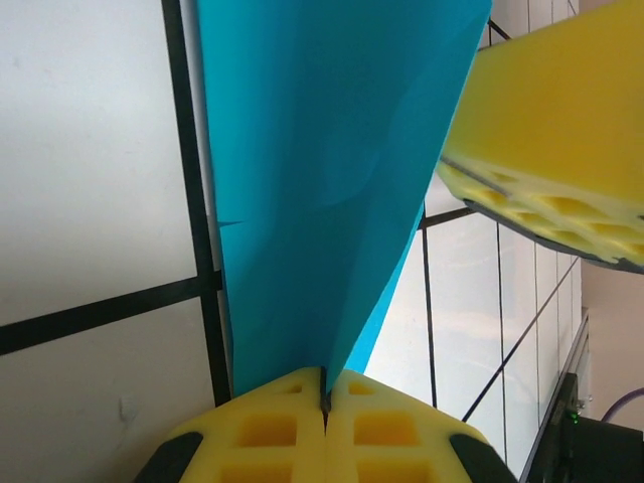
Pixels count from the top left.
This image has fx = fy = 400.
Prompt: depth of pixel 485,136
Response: 6.6 centimetres

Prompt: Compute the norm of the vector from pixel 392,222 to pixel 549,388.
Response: 38.1 centimetres

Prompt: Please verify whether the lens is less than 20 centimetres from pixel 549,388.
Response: no

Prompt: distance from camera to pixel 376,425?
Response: 7.1 centimetres

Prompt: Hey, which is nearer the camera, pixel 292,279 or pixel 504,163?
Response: pixel 504,163

